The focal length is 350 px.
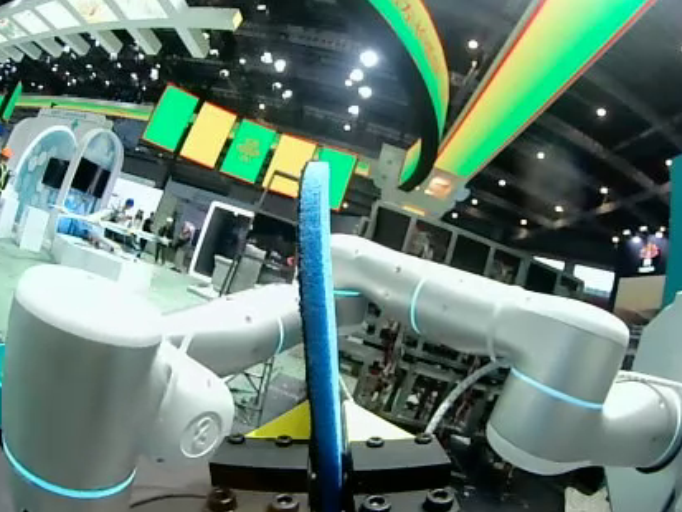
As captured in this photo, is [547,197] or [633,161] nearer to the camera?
[633,161]

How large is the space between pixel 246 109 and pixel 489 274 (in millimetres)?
6520

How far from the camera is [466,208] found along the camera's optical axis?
281.27 inches

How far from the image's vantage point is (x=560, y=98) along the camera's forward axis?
14.365 feet

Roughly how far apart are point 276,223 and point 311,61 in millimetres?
4502

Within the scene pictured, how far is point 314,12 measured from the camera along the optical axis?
4434 mm

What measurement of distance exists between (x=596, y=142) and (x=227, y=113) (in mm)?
7131

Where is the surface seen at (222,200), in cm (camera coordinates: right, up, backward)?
(-242.4, 114.8, -681.6)

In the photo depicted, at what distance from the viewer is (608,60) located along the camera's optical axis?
322.6 centimetres

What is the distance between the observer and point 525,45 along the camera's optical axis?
3.540m

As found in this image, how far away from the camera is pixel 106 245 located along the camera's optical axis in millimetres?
4843

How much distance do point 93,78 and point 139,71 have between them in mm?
1825

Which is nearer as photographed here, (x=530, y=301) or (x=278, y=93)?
(x=530, y=301)

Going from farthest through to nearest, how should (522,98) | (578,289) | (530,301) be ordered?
(522,98), (578,289), (530,301)

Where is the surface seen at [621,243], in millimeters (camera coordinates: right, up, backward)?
(6165, 381, -5876)

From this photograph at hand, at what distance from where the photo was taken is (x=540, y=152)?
5.693m

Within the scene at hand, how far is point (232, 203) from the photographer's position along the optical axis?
6825 mm
